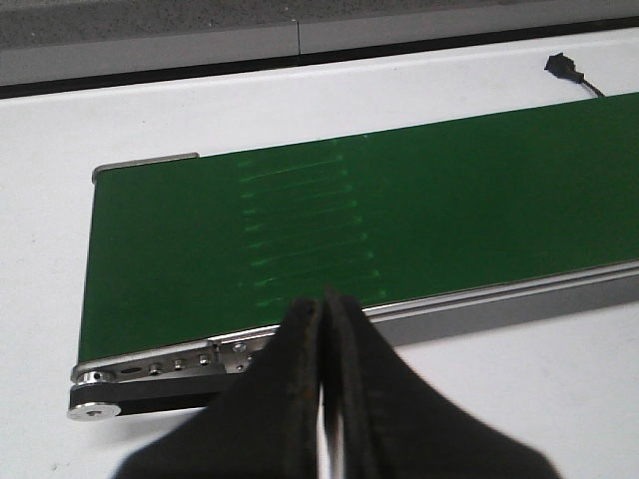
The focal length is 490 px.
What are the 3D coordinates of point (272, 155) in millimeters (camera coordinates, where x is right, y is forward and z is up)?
(-37, 377, 48)

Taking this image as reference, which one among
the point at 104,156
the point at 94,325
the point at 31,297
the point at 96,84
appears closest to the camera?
the point at 94,325

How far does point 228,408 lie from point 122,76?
0.537m

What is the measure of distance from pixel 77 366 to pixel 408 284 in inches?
7.94

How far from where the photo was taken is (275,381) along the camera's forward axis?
7.7 cm

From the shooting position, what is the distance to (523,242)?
1.076 ft

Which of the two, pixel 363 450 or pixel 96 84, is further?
pixel 96 84

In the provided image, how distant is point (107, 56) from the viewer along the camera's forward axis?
1.666 feet

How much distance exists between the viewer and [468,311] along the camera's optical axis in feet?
1.226

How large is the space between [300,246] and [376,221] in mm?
57

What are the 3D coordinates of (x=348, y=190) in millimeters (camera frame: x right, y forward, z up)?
(21, 357, 20)

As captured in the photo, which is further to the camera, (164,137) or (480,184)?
(164,137)

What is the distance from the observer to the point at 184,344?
11.34 inches

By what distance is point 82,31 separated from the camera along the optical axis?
477 mm

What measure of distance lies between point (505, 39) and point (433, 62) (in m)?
0.096

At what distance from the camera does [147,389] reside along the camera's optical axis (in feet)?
0.920

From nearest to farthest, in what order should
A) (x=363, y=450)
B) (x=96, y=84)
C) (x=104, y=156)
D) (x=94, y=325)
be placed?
1. (x=363, y=450)
2. (x=94, y=325)
3. (x=104, y=156)
4. (x=96, y=84)

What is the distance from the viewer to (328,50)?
0.550 metres

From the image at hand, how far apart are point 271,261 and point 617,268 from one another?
226mm

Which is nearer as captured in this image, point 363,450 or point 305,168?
point 363,450

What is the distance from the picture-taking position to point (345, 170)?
0.368 meters

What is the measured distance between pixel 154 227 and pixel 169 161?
0.198 feet

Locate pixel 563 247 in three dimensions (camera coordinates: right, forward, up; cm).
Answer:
(16.0, 32.5, -2.0)
